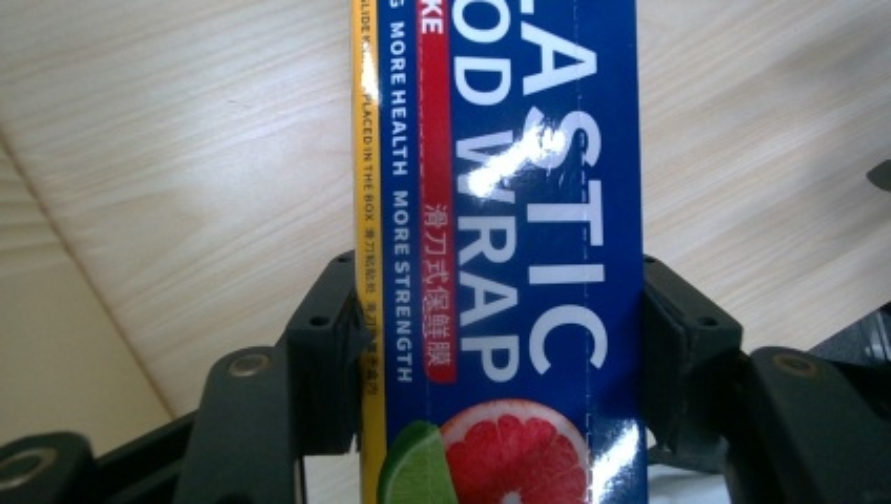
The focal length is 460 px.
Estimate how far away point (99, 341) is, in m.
0.192
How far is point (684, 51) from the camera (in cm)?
26.3
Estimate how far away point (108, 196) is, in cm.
20.4
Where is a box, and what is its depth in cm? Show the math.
Pixel: (505, 232)
Edges: (358, 253), (639, 248)
Apparent size = sqrt((639 - 358)**2 + (253 - 248)**2) = 281 px
Physical size ~ 5.3 cm
Depth = focal length * physical size / apparent size = 460 * 5.3 / 281 = 8.7 cm
